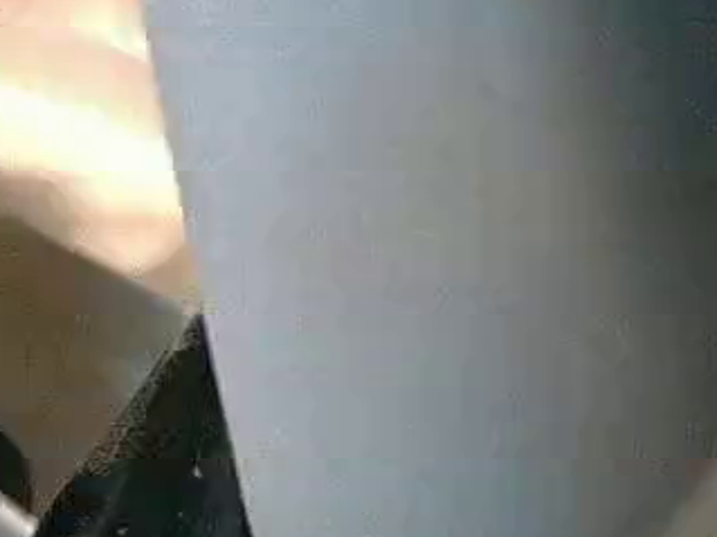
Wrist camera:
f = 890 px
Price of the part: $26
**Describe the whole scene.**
A smooth grey surface with a slanted left edge takes up most of the frame and darkens toward the right. To its left are a brightly lit, cream-coloured area at the top, a brownish area below it, and a black, speckled wedge shape at the bottom. The image is blurry, so it's hard to tell what the objects are.

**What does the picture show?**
A blurry close-up of a plain, pale grey surface fills most of the view, with a bright patch and a dark shape at the left.

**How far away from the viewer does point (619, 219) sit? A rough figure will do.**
Maybe 5cm.

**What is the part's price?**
$26

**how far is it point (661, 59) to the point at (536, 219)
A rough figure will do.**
That's roughly 1cm.

